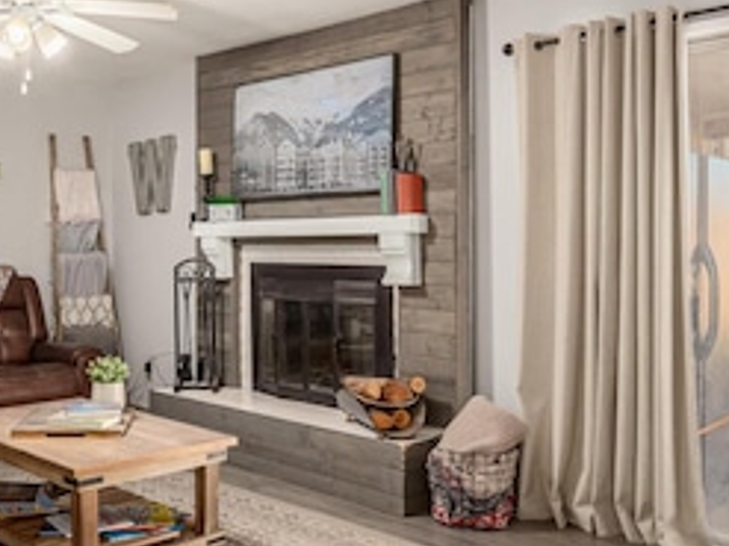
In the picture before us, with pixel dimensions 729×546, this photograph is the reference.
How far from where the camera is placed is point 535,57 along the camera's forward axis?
14.1ft

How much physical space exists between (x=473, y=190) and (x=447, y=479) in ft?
4.65

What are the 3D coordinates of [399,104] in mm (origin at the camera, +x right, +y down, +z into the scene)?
(164, -892, 4846)

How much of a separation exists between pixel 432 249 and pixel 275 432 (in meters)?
1.26

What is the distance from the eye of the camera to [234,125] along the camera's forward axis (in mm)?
5700

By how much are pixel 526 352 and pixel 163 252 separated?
2938mm

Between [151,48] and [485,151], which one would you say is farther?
[151,48]

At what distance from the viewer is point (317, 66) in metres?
5.19

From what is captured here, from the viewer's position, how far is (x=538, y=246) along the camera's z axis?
4.34 metres

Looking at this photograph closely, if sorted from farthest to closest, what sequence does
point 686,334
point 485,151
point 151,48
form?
point 151,48, point 485,151, point 686,334

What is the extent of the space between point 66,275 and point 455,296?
123 inches

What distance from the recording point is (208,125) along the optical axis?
5.88 metres

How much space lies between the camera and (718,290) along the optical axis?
13.2 feet

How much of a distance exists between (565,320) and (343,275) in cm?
140

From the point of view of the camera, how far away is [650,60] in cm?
394

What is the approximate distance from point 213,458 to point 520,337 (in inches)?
62.3

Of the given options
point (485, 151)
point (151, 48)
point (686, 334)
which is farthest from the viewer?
point (151, 48)

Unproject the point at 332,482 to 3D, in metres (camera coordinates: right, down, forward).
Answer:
(-0.18, 1.03, 4.56)

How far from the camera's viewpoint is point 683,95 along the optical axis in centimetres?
387

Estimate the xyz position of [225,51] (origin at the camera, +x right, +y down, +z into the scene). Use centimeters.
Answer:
(-90, -142, 573)

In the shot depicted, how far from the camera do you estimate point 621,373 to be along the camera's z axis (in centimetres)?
402

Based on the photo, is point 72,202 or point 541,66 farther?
point 72,202
